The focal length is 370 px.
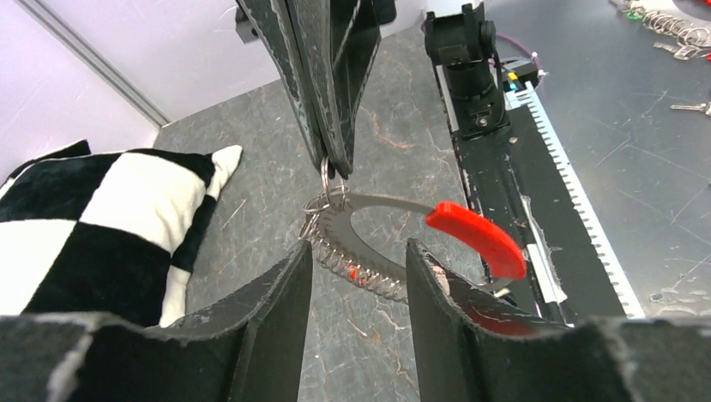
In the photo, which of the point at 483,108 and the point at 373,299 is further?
the point at 483,108

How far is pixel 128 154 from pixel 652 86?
76.6cm

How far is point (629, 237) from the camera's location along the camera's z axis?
0.379 meters

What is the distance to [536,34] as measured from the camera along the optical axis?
606mm

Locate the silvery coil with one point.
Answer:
[362, 273]

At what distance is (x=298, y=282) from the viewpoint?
0.376 ft

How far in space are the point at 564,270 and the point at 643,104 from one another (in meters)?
0.253

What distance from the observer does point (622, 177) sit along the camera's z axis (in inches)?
16.39

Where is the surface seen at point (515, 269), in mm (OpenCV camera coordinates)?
(76, 32, 173)

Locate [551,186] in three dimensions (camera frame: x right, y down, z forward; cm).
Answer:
(23.8, -1.8, 44.3)

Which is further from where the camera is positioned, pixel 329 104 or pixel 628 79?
pixel 628 79

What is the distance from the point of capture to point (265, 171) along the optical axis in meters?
0.690

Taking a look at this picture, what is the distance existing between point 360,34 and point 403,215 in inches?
14.34

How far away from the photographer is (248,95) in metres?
0.886

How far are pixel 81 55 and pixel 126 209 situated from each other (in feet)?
1.719

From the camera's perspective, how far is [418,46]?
72.5 cm

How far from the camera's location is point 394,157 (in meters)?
0.581

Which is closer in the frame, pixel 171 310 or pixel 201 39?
pixel 171 310
